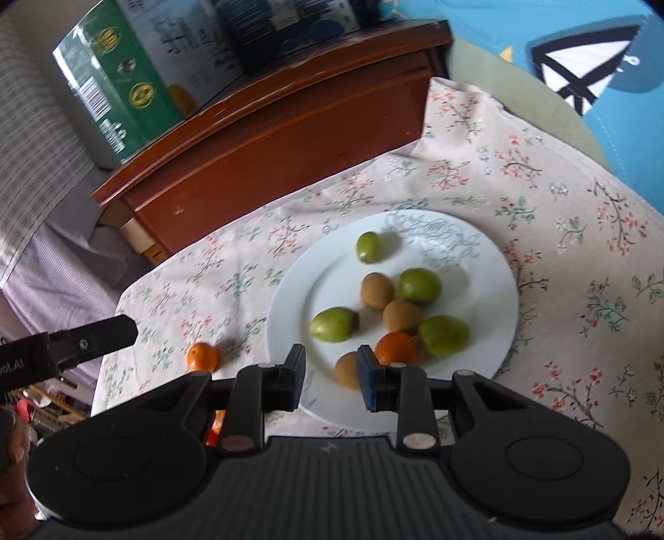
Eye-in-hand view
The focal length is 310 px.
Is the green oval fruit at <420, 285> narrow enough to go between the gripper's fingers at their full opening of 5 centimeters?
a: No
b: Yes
b
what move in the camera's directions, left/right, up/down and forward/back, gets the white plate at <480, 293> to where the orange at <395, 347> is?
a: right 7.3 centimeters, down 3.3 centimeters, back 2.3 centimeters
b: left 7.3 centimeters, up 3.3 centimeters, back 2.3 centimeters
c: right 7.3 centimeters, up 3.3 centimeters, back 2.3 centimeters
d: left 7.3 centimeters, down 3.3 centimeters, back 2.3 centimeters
d
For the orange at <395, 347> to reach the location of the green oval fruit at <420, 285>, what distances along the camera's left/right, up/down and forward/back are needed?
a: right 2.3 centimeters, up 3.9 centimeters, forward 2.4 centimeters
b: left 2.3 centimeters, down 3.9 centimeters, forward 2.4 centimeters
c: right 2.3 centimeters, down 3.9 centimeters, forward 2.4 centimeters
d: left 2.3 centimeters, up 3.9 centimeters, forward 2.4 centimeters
a
